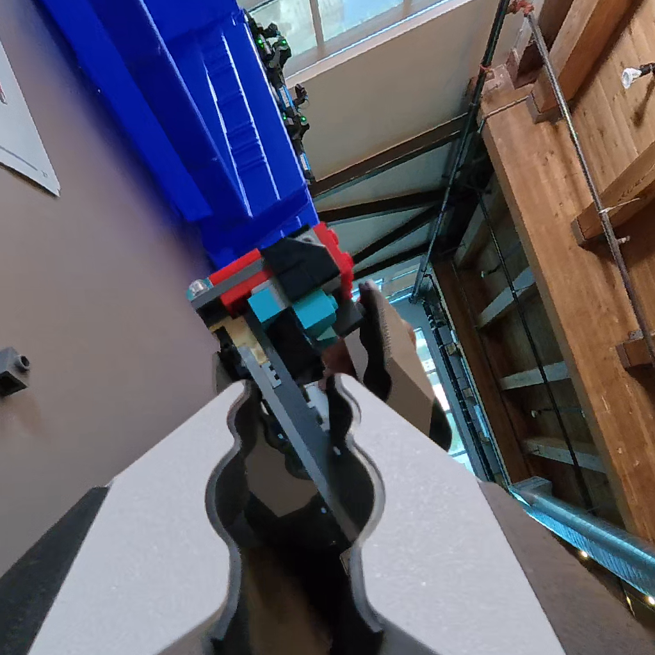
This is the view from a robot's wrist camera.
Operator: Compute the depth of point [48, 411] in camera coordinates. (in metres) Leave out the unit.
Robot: 0.16
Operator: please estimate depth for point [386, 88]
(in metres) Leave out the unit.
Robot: 5.09
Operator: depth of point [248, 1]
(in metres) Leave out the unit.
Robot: 3.81
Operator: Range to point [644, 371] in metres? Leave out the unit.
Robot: 4.97
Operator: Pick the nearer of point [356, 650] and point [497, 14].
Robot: point [356, 650]
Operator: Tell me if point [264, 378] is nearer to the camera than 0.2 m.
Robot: yes
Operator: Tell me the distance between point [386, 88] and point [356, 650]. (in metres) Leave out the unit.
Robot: 5.42
